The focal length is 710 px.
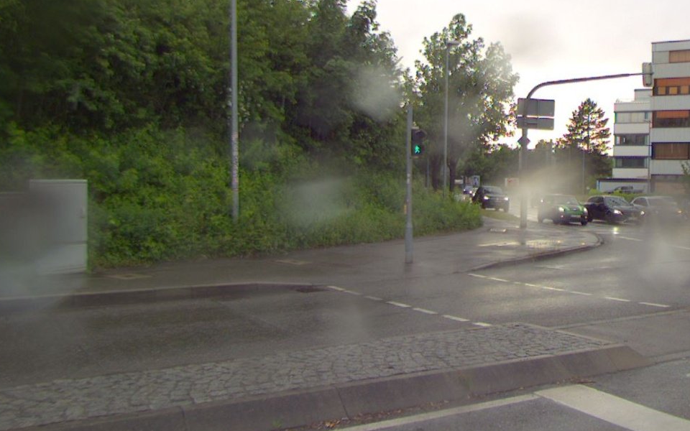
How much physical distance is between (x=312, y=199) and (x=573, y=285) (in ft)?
29.8

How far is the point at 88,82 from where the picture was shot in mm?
15040

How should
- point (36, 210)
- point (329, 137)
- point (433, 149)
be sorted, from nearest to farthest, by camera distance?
point (36, 210)
point (329, 137)
point (433, 149)

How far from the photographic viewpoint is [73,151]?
15.5m

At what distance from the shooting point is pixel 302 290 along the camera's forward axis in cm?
1064

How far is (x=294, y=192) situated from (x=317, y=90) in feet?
16.8

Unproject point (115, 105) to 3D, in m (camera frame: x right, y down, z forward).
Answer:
(-4.65, -2.19, 15.64)

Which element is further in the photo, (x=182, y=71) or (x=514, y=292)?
(x=182, y=71)

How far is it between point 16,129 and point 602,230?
18.7 m

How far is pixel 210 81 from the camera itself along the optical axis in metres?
19.7

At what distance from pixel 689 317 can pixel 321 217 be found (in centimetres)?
1129

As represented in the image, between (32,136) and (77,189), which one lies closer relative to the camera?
(77,189)

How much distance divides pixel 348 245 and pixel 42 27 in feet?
25.0

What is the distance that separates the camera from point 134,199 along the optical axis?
49.1ft

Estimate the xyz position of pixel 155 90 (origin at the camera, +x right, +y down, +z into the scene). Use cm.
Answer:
(-460, -299, 1861)

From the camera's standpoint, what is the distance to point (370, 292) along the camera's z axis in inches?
417

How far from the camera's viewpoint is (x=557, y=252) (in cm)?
1723

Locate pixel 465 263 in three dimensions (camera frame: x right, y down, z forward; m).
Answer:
(2.46, 0.96, 14.29)

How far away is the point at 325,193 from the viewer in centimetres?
2021

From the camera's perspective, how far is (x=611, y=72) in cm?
2857

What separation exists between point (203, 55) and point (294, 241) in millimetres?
4977

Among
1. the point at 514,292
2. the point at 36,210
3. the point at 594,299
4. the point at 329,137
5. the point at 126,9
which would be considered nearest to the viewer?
the point at 594,299

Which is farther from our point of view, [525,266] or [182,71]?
[182,71]
